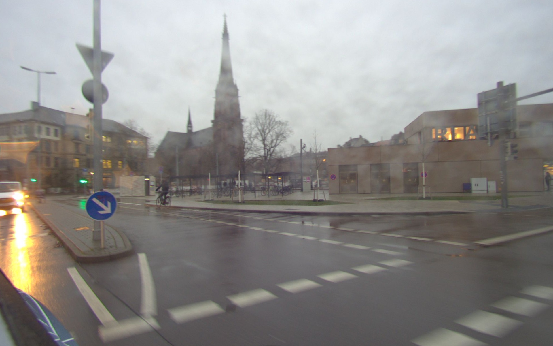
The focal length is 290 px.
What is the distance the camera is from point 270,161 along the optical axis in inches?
2988

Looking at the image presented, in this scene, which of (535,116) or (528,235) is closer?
(528,235)

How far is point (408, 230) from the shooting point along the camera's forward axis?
26979 mm

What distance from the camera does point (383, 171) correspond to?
2810cm

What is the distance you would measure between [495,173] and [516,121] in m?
14.0

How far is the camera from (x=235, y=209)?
1504 centimetres

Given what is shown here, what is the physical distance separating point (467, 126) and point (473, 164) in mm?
3434

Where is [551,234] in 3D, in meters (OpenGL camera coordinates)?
(6.65, -1.45, -6.84)

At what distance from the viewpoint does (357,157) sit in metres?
28.4

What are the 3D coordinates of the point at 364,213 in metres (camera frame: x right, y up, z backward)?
(4.00, -1.73, -12.45)

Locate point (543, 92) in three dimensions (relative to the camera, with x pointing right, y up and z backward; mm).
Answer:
(12292, 3508, -13009)

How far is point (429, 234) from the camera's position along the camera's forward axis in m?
26.5

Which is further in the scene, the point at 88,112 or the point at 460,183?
the point at 460,183

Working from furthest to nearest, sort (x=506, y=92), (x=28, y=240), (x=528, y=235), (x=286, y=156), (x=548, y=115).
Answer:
(x=286, y=156) > (x=548, y=115) > (x=506, y=92) > (x=28, y=240) > (x=528, y=235)

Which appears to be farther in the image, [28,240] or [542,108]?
[542,108]

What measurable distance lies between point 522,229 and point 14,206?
25.7 meters

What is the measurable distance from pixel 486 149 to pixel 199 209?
1007 inches

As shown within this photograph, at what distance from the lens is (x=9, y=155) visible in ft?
258

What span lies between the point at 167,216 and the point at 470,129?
2668 centimetres

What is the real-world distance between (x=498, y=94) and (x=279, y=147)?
64.4 meters

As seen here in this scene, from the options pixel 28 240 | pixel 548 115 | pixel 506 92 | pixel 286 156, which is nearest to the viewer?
pixel 28 240

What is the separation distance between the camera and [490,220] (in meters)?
25.4

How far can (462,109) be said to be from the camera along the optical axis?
2632cm
